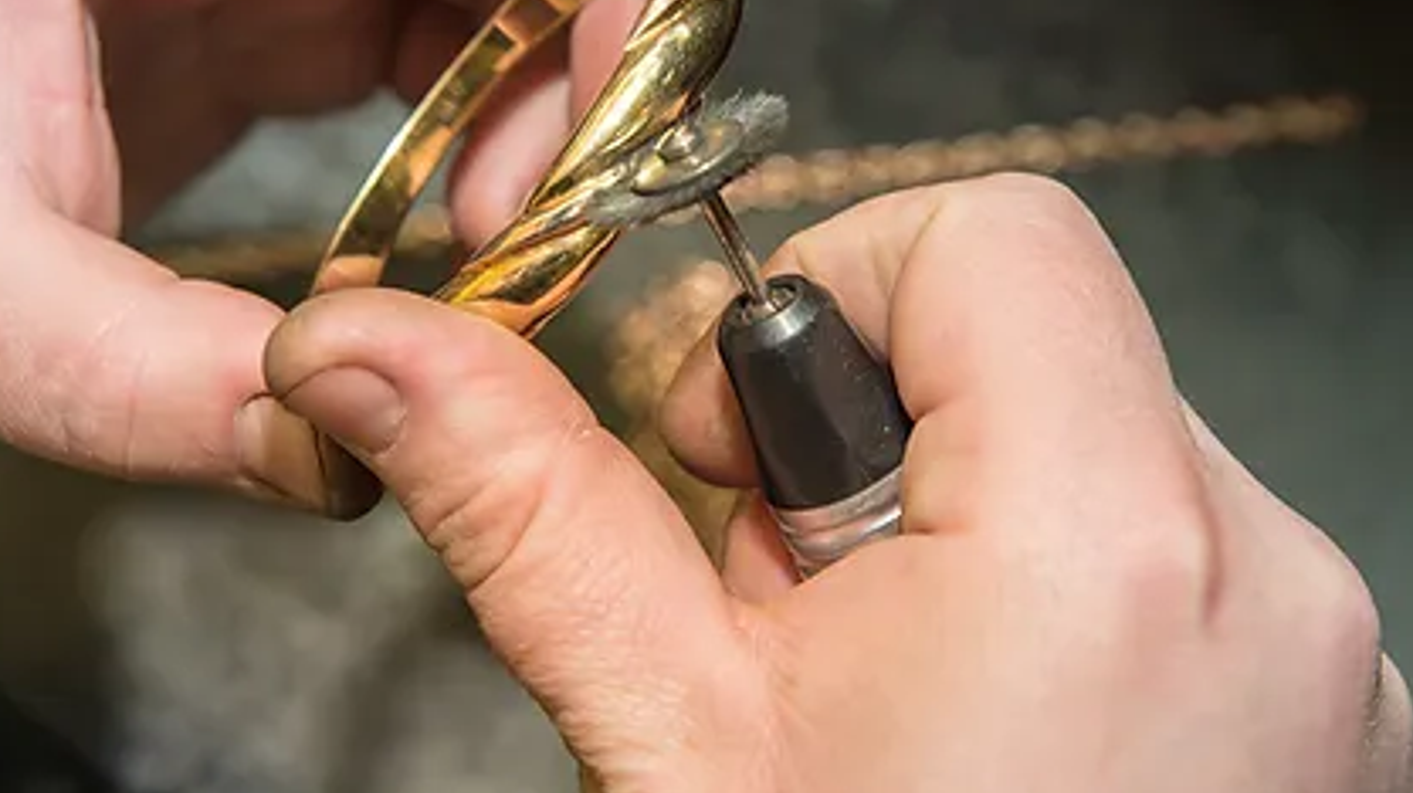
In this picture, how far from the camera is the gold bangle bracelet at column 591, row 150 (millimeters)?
302 millimeters.
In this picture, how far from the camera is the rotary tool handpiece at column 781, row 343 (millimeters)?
296 millimeters.
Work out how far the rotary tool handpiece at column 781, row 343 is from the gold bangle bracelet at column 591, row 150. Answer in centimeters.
2.6 centimeters.
